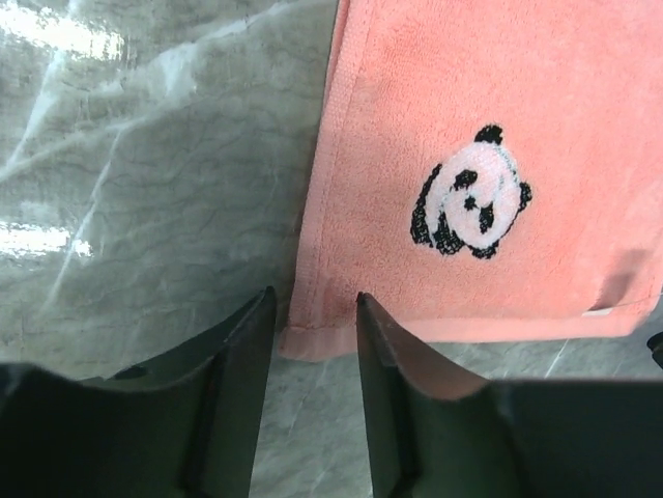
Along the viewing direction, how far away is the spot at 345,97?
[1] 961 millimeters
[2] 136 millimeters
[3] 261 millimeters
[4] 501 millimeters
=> 2
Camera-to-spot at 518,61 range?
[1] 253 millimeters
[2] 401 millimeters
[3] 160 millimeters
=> 3
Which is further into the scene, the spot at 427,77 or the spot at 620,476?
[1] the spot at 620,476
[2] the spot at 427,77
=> 2
